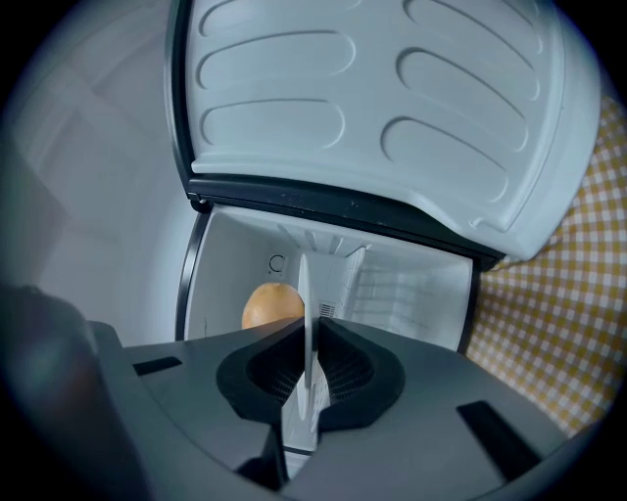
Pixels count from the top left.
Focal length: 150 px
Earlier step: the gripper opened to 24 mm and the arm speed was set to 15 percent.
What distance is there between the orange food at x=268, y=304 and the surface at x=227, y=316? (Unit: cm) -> 22.8cm
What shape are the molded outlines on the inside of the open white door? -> They are long rounded ovals.
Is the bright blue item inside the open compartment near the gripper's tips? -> There is an item there, but it is orange, not bright blue.
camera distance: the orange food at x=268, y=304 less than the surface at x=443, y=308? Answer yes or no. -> yes
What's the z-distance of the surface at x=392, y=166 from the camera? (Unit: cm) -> 10.7cm
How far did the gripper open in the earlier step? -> 24 mm
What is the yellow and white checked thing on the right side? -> A checked cloth
